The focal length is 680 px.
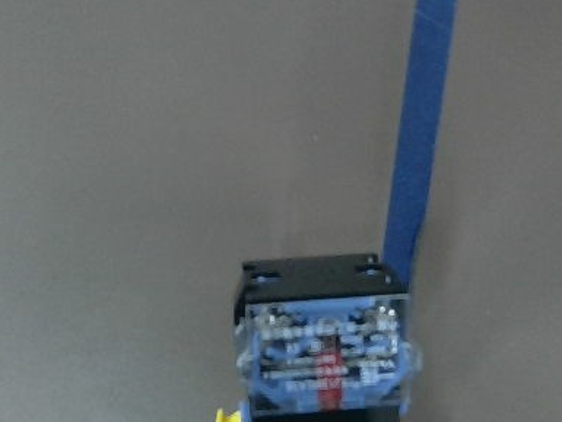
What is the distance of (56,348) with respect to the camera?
0.186 meters

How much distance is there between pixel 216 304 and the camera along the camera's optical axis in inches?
7.17

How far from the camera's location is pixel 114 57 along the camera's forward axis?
0.571ft

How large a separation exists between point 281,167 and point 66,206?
0.058 metres

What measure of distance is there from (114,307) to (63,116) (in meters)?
0.052

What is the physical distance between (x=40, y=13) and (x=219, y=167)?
0.192 ft

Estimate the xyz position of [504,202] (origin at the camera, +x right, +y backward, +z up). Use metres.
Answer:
(0.058, -0.177, 0.002)

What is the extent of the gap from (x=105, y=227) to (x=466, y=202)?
95 mm

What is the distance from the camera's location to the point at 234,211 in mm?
178

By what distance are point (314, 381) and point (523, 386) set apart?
0.271 ft

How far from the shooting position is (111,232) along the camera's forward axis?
18.0 cm

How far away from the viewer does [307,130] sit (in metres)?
0.175

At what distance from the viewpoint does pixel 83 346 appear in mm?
185

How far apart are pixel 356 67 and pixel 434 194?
38mm

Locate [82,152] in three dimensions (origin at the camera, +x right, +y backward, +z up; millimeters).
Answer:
(-52, -178, 15)

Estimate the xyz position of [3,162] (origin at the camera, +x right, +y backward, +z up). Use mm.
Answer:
(-73, -179, 13)

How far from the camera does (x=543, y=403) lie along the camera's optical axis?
18.5cm

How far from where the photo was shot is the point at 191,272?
18.1 cm
